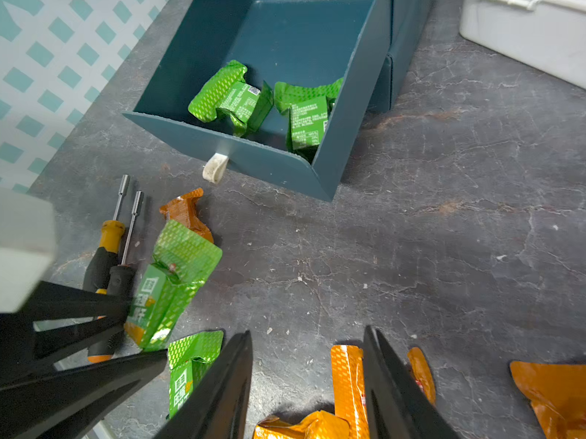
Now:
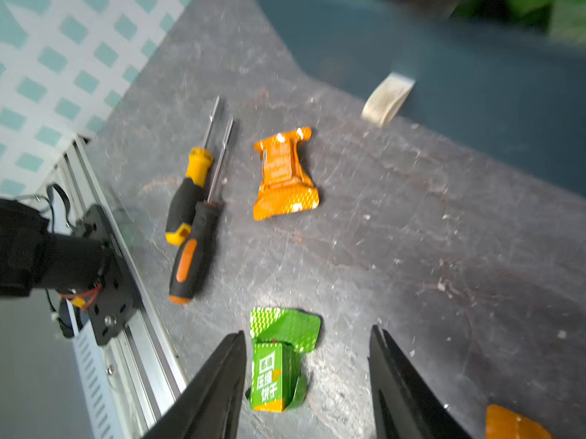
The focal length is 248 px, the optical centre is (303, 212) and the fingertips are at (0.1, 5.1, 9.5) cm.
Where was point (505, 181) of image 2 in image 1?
[326, 199]
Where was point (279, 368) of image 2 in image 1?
[190, 380]
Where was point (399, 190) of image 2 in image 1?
[268, 219]
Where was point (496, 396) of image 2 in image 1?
[337, 340]
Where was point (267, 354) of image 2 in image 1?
[181, 373]
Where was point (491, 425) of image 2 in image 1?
[333, 359]
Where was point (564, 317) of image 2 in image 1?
[365, 275]
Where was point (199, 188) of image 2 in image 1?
[113, 254]
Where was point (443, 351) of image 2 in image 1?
[305, 323]
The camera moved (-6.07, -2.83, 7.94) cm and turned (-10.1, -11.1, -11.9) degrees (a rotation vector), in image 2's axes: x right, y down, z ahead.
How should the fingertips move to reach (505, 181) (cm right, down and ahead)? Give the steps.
Match in image 1: (326, 199)
Lens distortion: small
Corrected for the turn = (326, 199) rotated by (10.1, 11.1, 11.9) degrees = (384, 164)
Shift in x = 384 - 505 = -121 px
Pixels from centre = 384 - 303 = 81 px
Depth = (focal length * move right - pixels from centre * move ahead) / shift = (248 * (-6.07) - 81 * 7.94) / (-121) = (-1505.36 - 643.14) / (-121) = -2148.5 / (-121) = 17.8 cm
Right of the camera ~ 14.6 cm
Down from the camera ~ -2.0 cm
From the fingertips = (right, down, depth) - fingertips = (14.6, -2.0, 17.8) - (0.1, 5.1, 9.5) = (14.5, -7.1, 8.3) cm
Between the fingers? no
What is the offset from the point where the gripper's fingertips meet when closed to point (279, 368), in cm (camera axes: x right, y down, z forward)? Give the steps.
Match in image 1: (190, 380)
Lens distortion: small
Corrected for the turn = (190, 380) rotated by (10.1, 11.1, 11.9) degrees = (228, 296)
Shift in y = 296 - 368 = -72 px
Pixels from centre = 296 - 212 = 84 px
Depth = (focal length * move down - pixels from centre * move ahead) / shift = (248 * (-2.83) - 84 * 7.94) / (-72) = (-701.84 - 666.96) / (-72) = -1368.8 / (-72) = 19.0 cm
Right of the camera ~ -1.8 cm
Down from the camera ~ 11.2 cm
From the fingertips = (right, down, depth) - fingertips = (-1.8, 11.2, 19.0) - (0.1, 5.1, 9.5) = (-1.9, 6.1, 9.5) cm
Between the fingers? no
